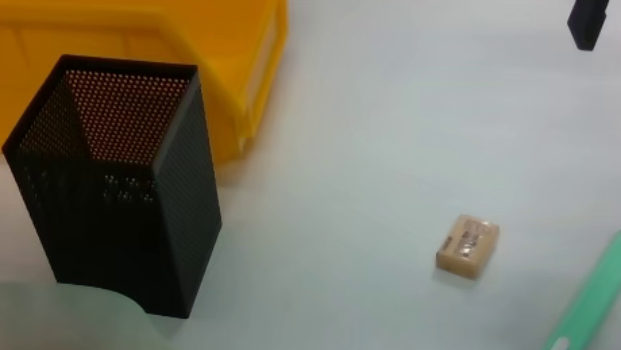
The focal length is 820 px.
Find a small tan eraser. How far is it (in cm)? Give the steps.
Pixel: (466, 250)
Edge pixels: (446, 239), (490, 254)
Size in the image = √((490 − 446)² + (254 − 239)²) = 46 px
Actual size ≈ 2.4 cm
Depth = focal length × actual size / size in the image = 820 × 2.4 / 46 = 42.8 cm
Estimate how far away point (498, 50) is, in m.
0.552
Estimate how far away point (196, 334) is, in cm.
42.3
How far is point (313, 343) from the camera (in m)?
0.412
